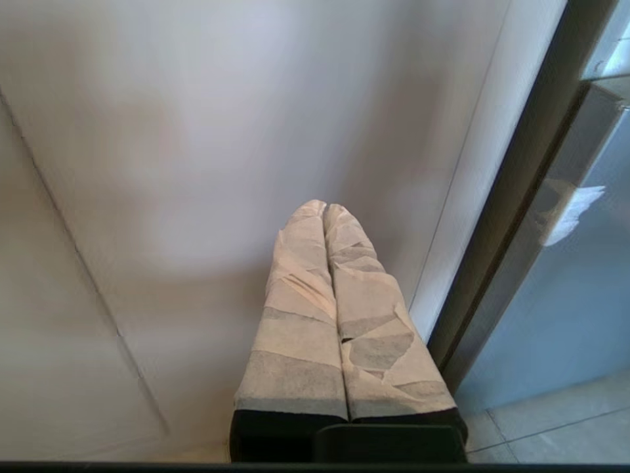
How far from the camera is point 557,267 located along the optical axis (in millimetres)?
616

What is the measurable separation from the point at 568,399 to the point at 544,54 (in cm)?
89.4

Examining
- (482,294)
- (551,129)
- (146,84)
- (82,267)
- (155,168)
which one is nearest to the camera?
(146,84)

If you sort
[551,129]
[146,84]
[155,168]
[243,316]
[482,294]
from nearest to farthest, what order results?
[146,84] → [155,168] → [551,129] → [243,316] → [482,294]

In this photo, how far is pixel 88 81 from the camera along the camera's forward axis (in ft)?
1.099

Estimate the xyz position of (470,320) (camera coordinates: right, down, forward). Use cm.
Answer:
(27.1, 14.7, 76.5)

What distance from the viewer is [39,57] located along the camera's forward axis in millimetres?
312

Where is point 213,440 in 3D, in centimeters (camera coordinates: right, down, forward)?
(-22.0, 44.0, 90.1)

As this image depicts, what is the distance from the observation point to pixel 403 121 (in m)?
0.468

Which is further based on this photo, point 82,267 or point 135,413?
point 135,413

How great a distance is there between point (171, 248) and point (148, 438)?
52.5 centimetres

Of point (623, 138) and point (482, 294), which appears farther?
point (482, 294)

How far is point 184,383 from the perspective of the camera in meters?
0.705

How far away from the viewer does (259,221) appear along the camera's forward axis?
501mm

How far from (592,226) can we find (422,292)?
258mm

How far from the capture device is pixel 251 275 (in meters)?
0.562

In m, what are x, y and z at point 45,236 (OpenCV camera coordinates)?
(-0.277, 0.000, 0.419)

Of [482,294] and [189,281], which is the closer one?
[189,281]

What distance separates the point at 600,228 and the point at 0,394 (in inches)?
33.66

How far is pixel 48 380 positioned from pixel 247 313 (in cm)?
30.3

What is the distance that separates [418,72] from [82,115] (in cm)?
31.6

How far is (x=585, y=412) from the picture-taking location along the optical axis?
1.029 m

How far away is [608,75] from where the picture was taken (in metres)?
0.490
